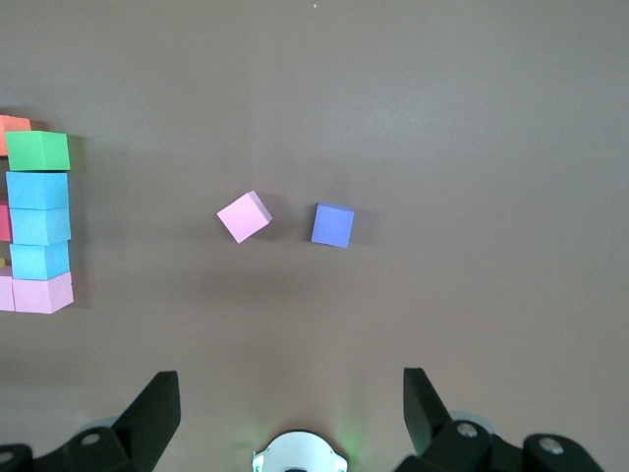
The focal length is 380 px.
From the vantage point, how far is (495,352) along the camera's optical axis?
2.314 feet

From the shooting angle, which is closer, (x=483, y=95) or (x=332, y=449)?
(x=483, y=95)

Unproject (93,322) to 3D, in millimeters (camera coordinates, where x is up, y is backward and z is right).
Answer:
(-162, -721, -426)

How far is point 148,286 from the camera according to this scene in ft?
2.305

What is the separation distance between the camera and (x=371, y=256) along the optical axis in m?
0.678

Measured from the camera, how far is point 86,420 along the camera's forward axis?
0.763 meters

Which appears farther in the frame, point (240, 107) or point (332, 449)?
point (332, 449)

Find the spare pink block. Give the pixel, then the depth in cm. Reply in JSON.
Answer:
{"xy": [244, 216], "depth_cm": 60.8}

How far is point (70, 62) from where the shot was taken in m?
0.631

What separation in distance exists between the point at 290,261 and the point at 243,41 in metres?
0.375

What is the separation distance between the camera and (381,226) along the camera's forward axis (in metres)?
0.667

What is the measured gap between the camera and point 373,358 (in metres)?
0.716

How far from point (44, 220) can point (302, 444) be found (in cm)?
61.0

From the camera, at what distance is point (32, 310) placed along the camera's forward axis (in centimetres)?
65.3

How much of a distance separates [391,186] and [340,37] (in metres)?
0.255

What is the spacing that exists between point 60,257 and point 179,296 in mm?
219

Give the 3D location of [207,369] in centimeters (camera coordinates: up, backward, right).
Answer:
(-25.4, -73.1, -21.0)
